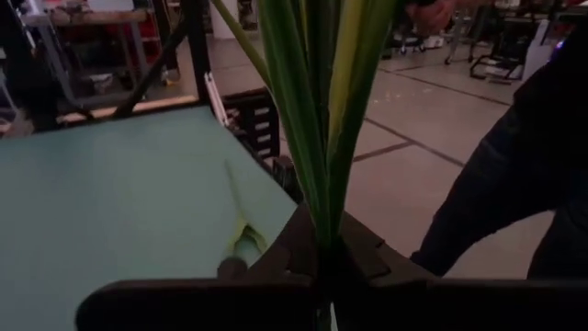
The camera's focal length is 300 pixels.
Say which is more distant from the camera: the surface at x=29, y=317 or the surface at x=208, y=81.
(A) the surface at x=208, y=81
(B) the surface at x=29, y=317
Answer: A
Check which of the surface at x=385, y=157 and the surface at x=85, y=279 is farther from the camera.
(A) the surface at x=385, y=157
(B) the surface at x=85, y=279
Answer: A
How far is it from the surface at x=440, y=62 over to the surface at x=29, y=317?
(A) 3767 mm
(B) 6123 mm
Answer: B
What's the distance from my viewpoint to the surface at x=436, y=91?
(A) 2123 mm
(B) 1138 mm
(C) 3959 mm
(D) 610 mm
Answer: C
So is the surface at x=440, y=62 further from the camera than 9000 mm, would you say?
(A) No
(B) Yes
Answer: A
